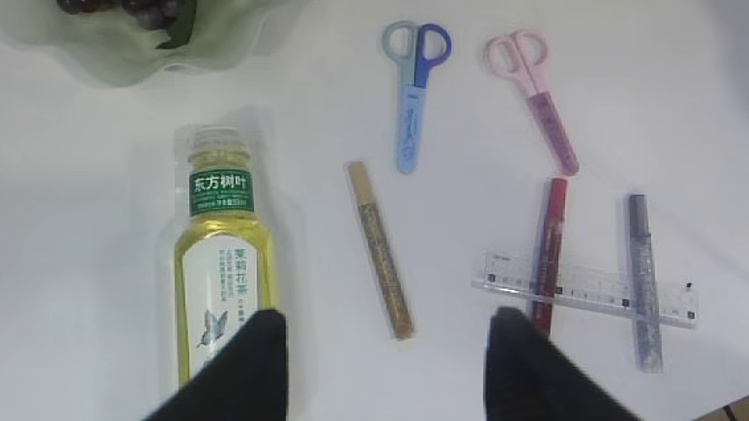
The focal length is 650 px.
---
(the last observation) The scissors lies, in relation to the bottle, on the right side of it in the image.
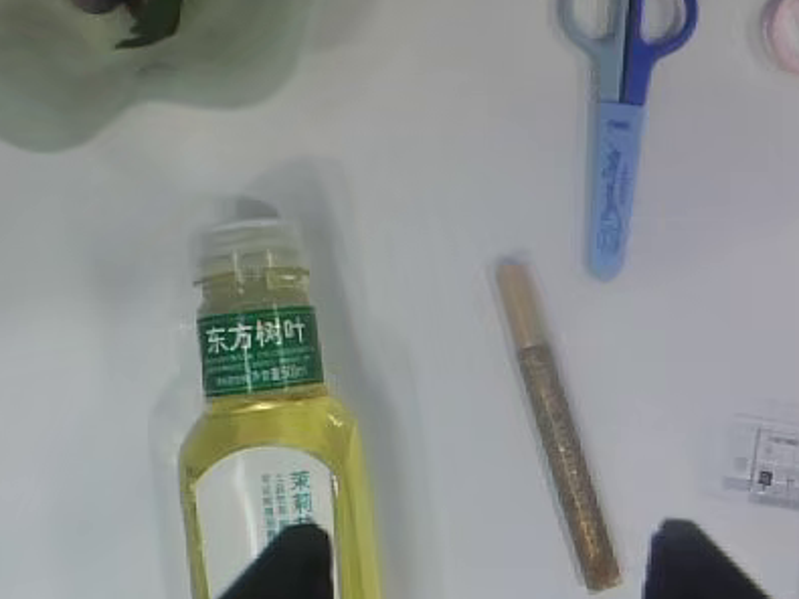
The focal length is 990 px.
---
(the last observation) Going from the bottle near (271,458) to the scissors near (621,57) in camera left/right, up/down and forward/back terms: 12 cm right, 15 cm up and 7 cm forward.
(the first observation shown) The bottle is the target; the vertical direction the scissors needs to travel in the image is down.
